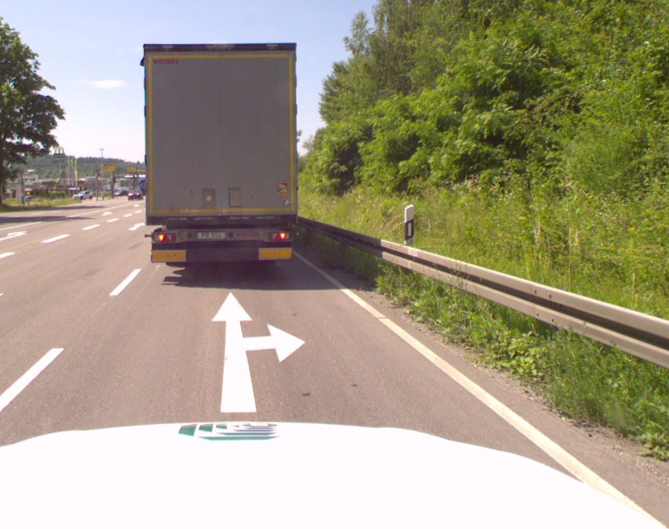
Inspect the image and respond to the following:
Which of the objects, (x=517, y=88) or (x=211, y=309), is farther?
(x=517, y=88)

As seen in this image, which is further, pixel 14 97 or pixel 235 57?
pixel 14 97

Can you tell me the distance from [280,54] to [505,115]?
26.3 ft

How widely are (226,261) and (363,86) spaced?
1150 inches

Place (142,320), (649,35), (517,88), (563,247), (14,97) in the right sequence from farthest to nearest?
(14,97)
(517,88)
(649,35)
(563,247)
(142,320)

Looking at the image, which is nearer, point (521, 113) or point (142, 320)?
point (142, 320)

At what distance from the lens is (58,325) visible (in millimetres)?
6710

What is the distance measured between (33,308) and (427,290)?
5.12 metres

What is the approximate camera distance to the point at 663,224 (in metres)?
9.30

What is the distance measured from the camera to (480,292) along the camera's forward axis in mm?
6554

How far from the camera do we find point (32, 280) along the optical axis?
10.1 meters

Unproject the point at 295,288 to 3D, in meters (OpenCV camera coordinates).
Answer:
(-0.70, 0.36, 9.74)

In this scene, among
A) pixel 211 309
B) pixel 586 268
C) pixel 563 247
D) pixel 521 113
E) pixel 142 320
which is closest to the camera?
pixel 142 320

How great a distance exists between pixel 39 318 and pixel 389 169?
2202 cm

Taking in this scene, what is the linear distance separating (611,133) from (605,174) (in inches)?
48.9

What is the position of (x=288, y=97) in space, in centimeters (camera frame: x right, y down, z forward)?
(-83, -277, 1002)

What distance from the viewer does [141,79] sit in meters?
9.24

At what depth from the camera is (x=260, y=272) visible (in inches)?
458

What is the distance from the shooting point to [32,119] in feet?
166

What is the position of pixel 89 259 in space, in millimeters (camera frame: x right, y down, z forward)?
(-5669, -66, 13181)

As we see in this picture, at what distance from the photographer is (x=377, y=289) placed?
9677 millimetres

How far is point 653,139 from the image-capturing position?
40.1 ft

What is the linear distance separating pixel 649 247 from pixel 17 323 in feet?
25.4
